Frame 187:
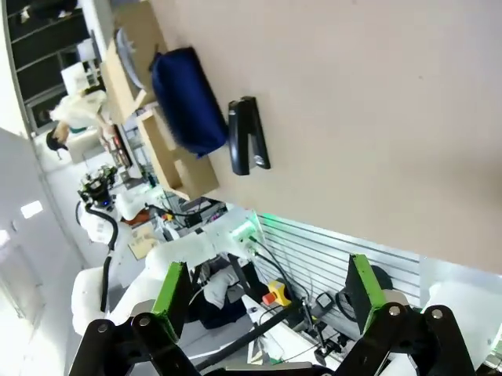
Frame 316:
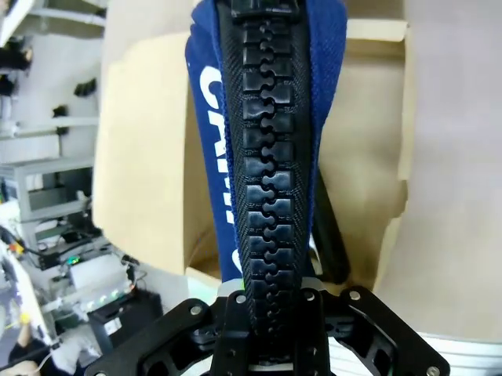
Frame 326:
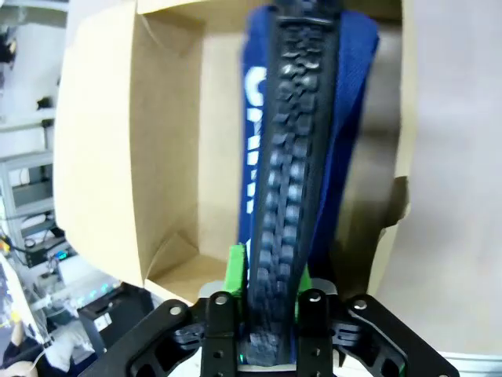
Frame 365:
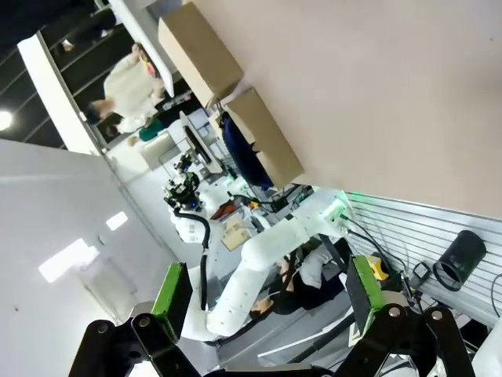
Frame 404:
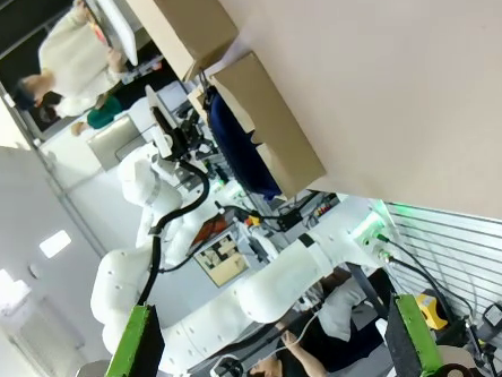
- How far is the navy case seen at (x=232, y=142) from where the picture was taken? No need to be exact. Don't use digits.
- Sixty-nine centimetres.
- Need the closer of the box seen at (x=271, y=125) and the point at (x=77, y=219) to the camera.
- The box seen at (x=271, y=125).
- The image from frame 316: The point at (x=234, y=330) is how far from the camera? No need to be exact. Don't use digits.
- Ten centimetres.
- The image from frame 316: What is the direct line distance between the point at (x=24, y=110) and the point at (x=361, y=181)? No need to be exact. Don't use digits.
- Three hundred ninety-two centimetres.
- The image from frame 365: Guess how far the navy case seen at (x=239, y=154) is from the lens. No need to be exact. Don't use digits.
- Sixty-nine centimetres.
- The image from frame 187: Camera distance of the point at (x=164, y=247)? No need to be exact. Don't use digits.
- Eighty-five centimetres.
